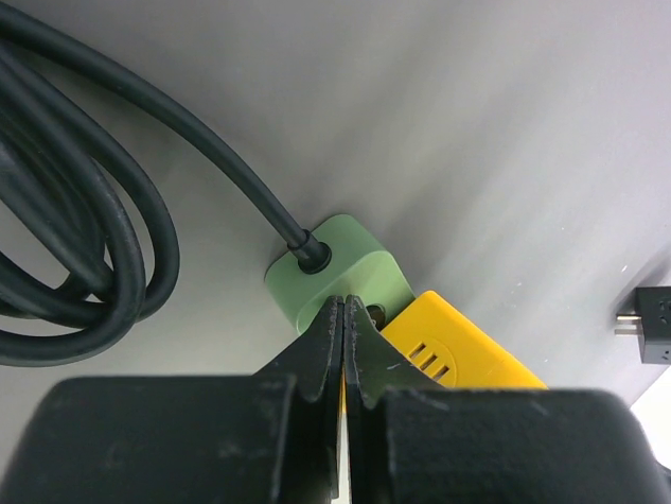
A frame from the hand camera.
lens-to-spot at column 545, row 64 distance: 18.1 cm.
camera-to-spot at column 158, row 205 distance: 11.1 cm.
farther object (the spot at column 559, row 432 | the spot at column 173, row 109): The spot at column 173, row 109.
